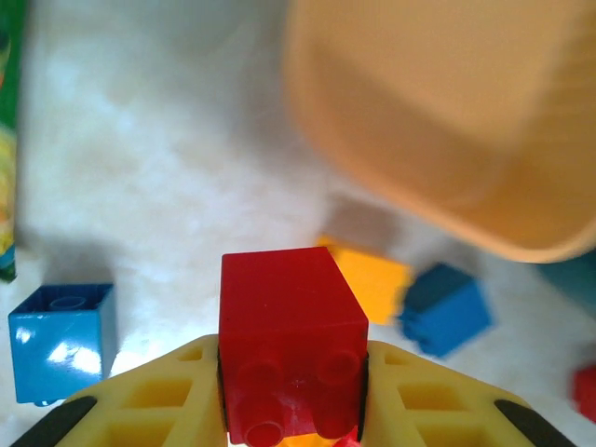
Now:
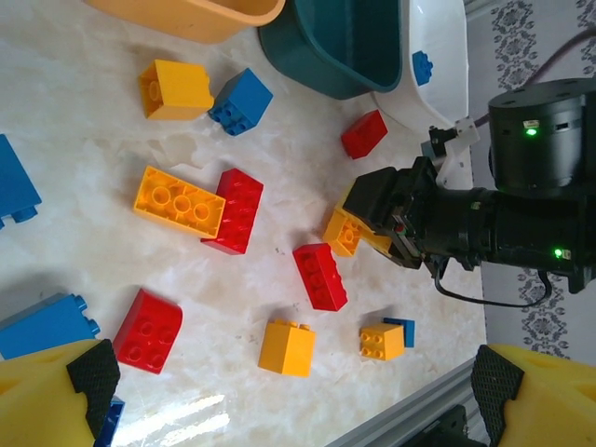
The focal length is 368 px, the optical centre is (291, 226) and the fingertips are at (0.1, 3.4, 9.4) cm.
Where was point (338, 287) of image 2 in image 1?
out of view
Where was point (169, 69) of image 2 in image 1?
[356, 267]
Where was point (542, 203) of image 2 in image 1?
out of view
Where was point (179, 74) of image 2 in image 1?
[366, 278]
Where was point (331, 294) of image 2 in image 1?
out of view
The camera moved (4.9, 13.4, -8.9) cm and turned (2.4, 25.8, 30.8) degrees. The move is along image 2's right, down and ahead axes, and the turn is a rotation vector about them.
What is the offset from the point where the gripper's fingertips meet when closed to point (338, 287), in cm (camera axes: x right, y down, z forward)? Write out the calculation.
Match in image 1: out of view, so can't triangulate
Depth ≈ 34.9 cm
Right of the camera = (x - centre x) · depth / focal length = (338 - 291) · 34.9 / 368 = 4.5 cm
Down from the camera = (y - centre y) · depth / focal length = (287 - 226) · 34.9 / 368 = 5.8 cm
From the fingertips = (right, down, depth) - fingertips = (4.5, 5.8, 34.9) - (0.1, 3.4, 9.4) = (4.4, 2.4, 25.5) cm
Between the fingers? no
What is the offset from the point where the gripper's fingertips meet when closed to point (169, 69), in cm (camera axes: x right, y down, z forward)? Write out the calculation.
Match in image 1: (356, 267)
Lens distortion: small
Without the rotation = (356, 267) rotated by (-2.4, -25.8, -30.8) degrees = (212, 288)
Shift in y = 288 - 69 = 219 px
Pixels from centre = 288 - 226 = 62 px
Depth = (focal length · move down - pixels from centre · move ahead) / shift = (368 · 13.4 - 62 · (-8.9)) / 219 = (4931.2 - (-551.8)) / 219 = 5483 / 219 = 25.0 cm
Right of the camera ≈ -8.4 cm
Down from the camera ≈ -10.8 cm
From the fingertips = (right, down, depth) - fingertips = (-8.4, -10.8, 25.0) - (0.1, 3.4, 9.4) = (-8.5, -14.2, 15.6) cm
Between the fingers? no
